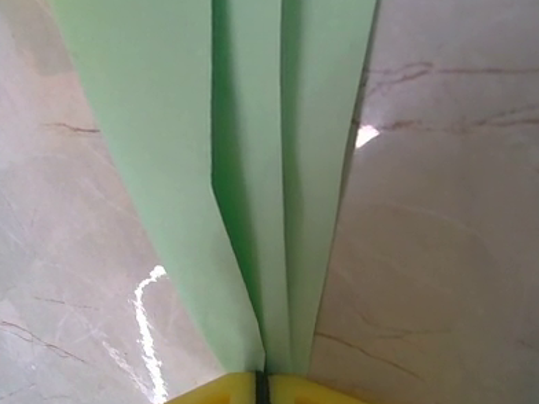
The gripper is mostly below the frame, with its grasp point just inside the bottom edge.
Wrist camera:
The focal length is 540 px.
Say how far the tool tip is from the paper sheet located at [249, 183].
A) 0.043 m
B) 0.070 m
A) 0.043 m

